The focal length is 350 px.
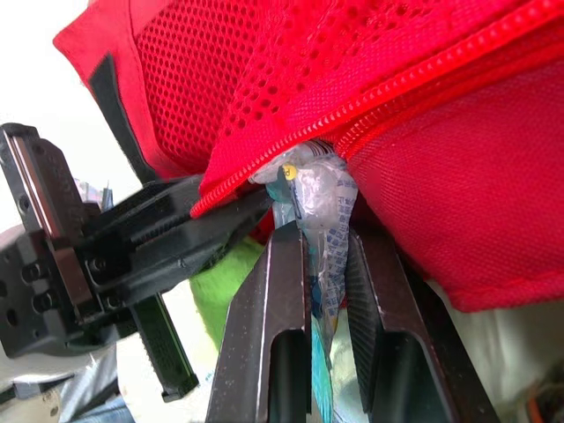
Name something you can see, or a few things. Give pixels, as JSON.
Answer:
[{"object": "clear packet", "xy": [319, 194]}]

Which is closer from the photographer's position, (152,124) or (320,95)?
(320,95)

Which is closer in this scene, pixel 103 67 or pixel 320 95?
pixel 320 95

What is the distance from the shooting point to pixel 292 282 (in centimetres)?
6.7

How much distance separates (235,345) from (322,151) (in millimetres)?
45

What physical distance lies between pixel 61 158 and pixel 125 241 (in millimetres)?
41

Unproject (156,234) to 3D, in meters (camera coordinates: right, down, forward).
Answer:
(-0.040, 0.007, 0.110)

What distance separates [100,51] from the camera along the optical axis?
14.0 centimetres

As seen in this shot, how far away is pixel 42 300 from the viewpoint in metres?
0.107

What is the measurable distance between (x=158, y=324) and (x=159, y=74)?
0.334 feet

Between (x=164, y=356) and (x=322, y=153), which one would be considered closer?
(x=322, y=153)

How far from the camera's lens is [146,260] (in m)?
0.111

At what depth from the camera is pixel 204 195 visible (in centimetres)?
9.6

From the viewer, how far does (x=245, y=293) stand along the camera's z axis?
0.068 metres

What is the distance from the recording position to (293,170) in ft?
0.259

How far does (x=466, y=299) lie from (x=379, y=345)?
0.020 meters

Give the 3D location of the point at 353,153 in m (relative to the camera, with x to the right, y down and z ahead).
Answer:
(0.015, -0.013, 0.074)

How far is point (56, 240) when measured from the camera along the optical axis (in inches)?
4.26
